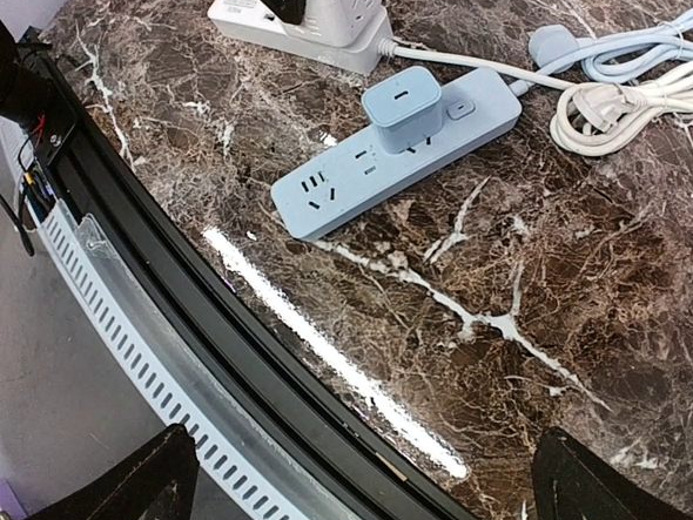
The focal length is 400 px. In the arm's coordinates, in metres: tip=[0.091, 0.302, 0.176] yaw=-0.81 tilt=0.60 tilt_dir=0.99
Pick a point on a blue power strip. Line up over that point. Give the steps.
Blue power strip: at (356, 174)
Going straight down, the gripper lands at: (406, 364)
Gap right in the picture ≈ -0.027 m
Gap up in the picture ≈ 0.121 m
Picture right, in the arm's axes = (cos(yaw), sin(yaw)) = (cos(-0.81), sin(-0.81)) = (0.689, -0.724)
Picture up, in the arm's axes = (-sin(yaw), cos(yaw)) = (0.724, 0.689)
Move = gap right · picture right + gap up · picture up = -0.027 · (0.689, -0.724) + 0.121 · (0.724, 0.689) = (0.069, 0.103) m
Target = tip + move = (0.091, 0.302) + (0.069, 0.103) = (0.160, 0.405) m
Distance to move = √(0.069² + 0.103²) = 0.124 m
Lined up already (within 0.02 m)? 0.124 ≥ 0.02, so no
